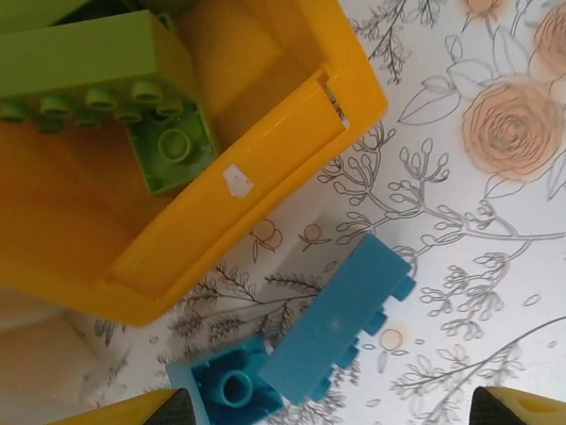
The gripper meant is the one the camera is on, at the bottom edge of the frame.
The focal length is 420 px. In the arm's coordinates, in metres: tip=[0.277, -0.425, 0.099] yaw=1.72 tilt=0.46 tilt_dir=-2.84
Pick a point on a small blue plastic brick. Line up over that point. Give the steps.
Small blue plastic brick: at (321, 341)
Going straight down, the gripper lands at: (341, 356)
Offset right in the picture ≈ -0.006 m
Offset up in the picture ≈ 0.005 m
Picture right, in the arm's axes = (cos(yaw), sin(yaw)) = (cos(1.72), sin(1.72)) = (-0.149, 0.989)
Picture up, in the arm's axes = (-sin(yaw), cos(yaw)) = (-0.989, -0.149)
Move = offset right * picture right + offset up * picture up = -0.006 * (-0.149, 0.989) + 0.005 * (-0.989, -0.149) = (-0.004, -0.007) m
Target = tip + move = (0.277, -0.425) + (-0.004, -0.007) = (0.273, -0.432) m
Distance to move = sqrt((-0.004)^2 + (-0.007)^2) = 0.008 m
Lined up to begin with (within 0.02 m)? 0.008 < 0.02, so yes
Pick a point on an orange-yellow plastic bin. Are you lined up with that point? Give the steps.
Orange-yellow plastic bin: at (76, 234)
Going straight down, the gripper lands at: (341, 356)
Offset right in the picture ≈ -0.093 m
Offset up in the picture ≈ 0.042 m
Picture right, in the arm's axes = (cos(yaw), sin(yaw)) = (cos(1.72), sin(1.72)) = (-0.149, 0.989)
Picture up, in the arm's axes = (-sin(yaw), cos(yaw)) = (-0.989, -0.149)
Move = offset right * picture right + offset up * picture up = -0.093 * (-0.149, 0.989) + 0.042 * (-0.989, -0.149) = (-0.028, -0.098) m
Target = tip + move = (0.277, -0.425) + (-0.028, -0.098) = (0.249, -0.523) m
Distance to move = sqrt((-0.028)^2 + (-0.098)^2) = 0.102 m
Lined up (within 0.02 m)? 0.102 >= 0.02, so no
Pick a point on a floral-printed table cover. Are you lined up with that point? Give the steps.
Floral-printed table cover: at (508, 175)
Going straight down, the gripper lands at: (341, 356)
Offset right in the picture ≈ 0.066 m
Offset up in the picture ≈ 0.065 m
Picture right, in the arm's axes = (cos(yaw), sin(yaw)) = (cos(1.72), sin(1.72)) = (-0.149, 0.989)
Picture up, in the arm's axes = (-sin(yaw), cos(yaw)) = (-0.989, -0.149)
Move = offset right * picture right + offset up * picture up = 0.066 * (-0.149, 0.989) + 0.065 * (-0.989, -0.149) = (-0.074, 0.056) m
Target = tip + move = (0.277, -0.425) + (-0.074, 0.056) = (0.203, -0.369) m
Distance to move = sqrt((-0.074)^2 + 0.056^2) = 0.093 m
Lined up (within 0.02 m)? 0.093 >= 0.02, so no
